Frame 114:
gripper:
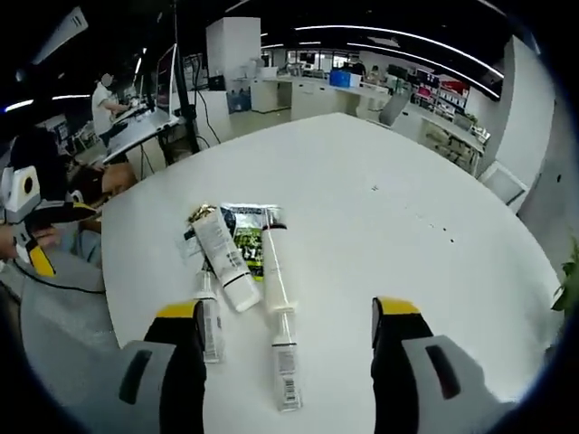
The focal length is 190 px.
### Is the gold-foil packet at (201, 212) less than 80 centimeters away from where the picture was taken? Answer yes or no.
yes

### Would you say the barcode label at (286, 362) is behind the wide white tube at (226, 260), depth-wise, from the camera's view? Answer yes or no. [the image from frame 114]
no

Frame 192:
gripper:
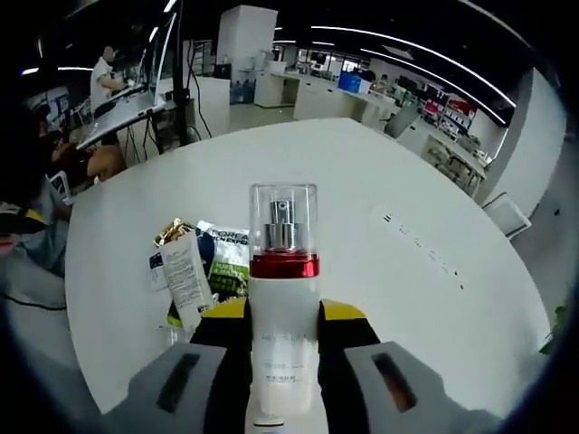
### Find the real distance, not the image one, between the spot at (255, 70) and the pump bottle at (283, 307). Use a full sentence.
Between the spot at (255, 70) and the pump bottle at (283, 307), the distance is 396.7 centimeters.

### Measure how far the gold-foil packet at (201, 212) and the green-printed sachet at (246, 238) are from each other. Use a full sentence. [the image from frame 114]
The actual distance between the gold-foil packet at (201, 212) and the green-printed sachet at (246, 238) is close to 11.7 centimeters.

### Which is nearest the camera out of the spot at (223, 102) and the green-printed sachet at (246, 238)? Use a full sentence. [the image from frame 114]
Looking at the spot at (223, 102) and the green-printed sachet at (246, 238), the camera sits closer to the green-printed sachet at (246, 238).

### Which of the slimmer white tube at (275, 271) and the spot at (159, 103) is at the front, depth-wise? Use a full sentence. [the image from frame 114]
Out of the slimmer white tube at (275, 271) and the spot at (159, 103), closest to the camera is the slimmer white tube at (275, 271).

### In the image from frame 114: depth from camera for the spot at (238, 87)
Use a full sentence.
Along the camera's viewing axis, the spot at (238, 87) is 329.0 centimeters out.

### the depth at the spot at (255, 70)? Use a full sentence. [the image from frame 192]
The scene depth at the spot at (255, 70) is 279.7 centimeters.

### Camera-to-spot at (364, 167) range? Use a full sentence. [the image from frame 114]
The picture puts the spot at (364, 167) at a depth of 48.8 centimeters.

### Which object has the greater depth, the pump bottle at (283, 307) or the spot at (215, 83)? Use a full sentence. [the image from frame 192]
Between the pump bottle at (283, 307) and the spot at (215, 83), the greater distance from the camera belongs to the spot at (215, 83).

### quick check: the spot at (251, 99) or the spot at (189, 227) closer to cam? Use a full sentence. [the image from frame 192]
The spot at (251, 99) and the spot at (189, 227) differ in depth, and the closer of them is the spot at (189, 227).

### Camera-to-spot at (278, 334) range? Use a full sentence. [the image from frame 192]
The distance between the camera and the spot at (278, 334) comes out to 8.7 centimeters.

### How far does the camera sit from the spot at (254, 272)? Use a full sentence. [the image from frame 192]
The range from the camera to the spot at (254, 272) is 9.6 centimeters.

